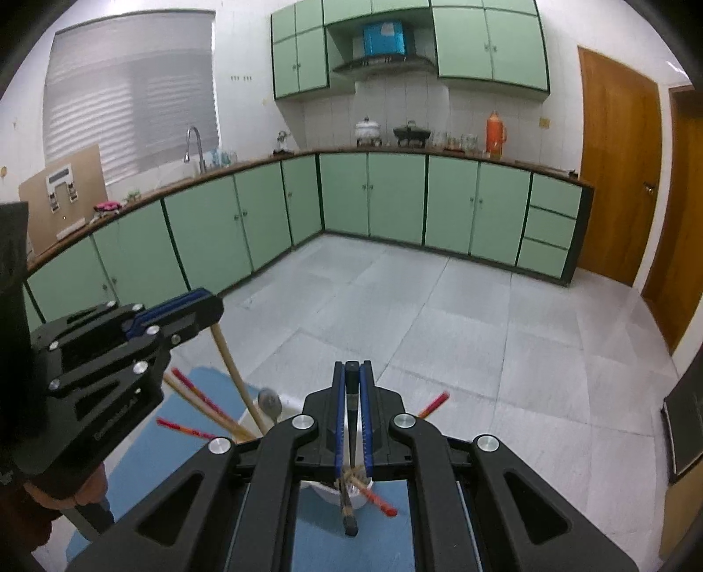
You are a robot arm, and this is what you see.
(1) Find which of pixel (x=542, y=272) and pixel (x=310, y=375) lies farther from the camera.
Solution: Pixel (x=542, y=272) is deeper.
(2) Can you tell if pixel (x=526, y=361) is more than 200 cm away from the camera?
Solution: no
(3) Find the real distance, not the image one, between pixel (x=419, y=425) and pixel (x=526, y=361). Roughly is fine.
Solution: I get 130 cm.
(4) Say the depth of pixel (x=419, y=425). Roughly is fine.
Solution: Depth: 7 cm.
